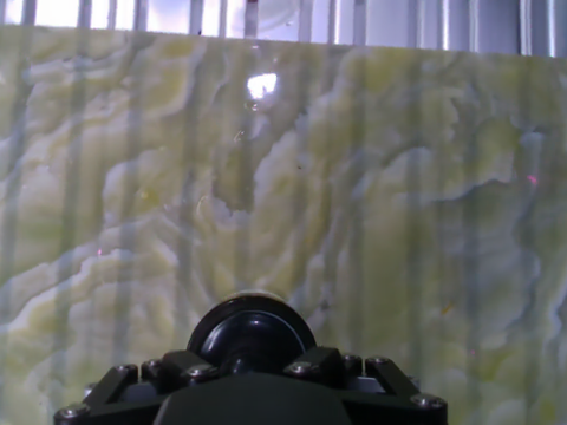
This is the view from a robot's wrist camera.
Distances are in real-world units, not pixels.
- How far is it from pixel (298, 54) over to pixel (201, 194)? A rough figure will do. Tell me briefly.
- From pixel (298, 54) to pixel (201, 194) it is 124 mm.
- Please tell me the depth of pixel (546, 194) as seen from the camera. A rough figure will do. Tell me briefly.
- The image puts pixel (546, 194) at a depth of 391 mm.
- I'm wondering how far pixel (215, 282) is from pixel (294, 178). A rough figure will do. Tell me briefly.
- As the crow flies, pixel (294, 178) to pixel (215, 282) is 92 mm.
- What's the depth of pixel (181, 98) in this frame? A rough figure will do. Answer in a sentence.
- From the viewpoint of this photo, pixel (181, 98) is 378 mm away.
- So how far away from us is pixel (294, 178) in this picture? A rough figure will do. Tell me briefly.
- The camera is separated from pixel (294, 178) by 378 mm.
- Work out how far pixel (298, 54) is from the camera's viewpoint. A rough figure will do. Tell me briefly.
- Pixel (298, 54) is at a depth of 388 mm.
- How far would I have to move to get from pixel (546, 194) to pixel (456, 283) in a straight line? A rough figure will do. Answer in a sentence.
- The segment joining pixel (546, 194) and pixel (456, 283) has a length of 92 mm.
